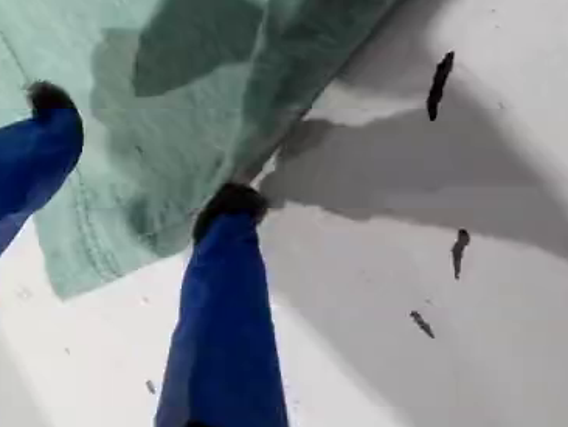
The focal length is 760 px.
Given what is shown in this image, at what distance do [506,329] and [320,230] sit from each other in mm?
39

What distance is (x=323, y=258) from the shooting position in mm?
157

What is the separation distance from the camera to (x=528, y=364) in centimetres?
14.3

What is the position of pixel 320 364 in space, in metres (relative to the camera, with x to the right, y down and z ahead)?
(0.008, 0.033, 0.167)

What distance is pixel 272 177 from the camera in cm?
15.5

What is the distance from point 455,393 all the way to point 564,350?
2.4 cm

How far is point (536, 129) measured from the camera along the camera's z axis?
0.127 m

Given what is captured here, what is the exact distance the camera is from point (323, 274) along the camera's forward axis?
158 millimetres

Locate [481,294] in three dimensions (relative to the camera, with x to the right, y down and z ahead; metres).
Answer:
(0.035, 0.015, 0.142)

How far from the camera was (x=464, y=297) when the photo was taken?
0.144 meters

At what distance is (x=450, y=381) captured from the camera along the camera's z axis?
0.152 m

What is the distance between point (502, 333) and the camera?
0.143m

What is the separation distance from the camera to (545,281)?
13.6 cm

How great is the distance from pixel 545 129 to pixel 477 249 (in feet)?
0.080

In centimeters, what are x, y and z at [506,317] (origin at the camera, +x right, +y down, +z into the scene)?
(3.9, 1.9, 14.2)
